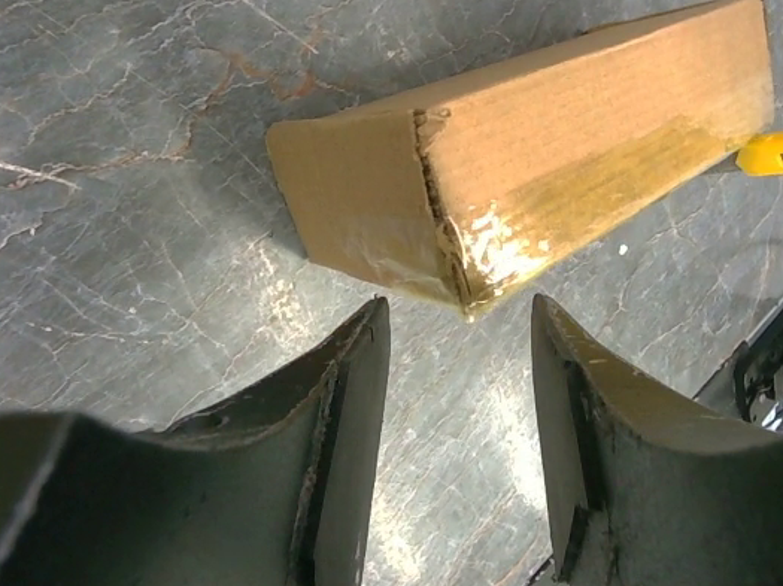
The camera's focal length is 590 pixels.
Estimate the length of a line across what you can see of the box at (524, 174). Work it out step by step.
Physical span ≈ 19.5 cm
Opposite edges: (304, 239), (773, 101)
Span in the image = √((773 − 304)² + (239 − 101)²) = 489 px
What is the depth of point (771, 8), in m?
0.43
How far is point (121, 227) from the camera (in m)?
0.18
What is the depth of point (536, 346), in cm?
14.2
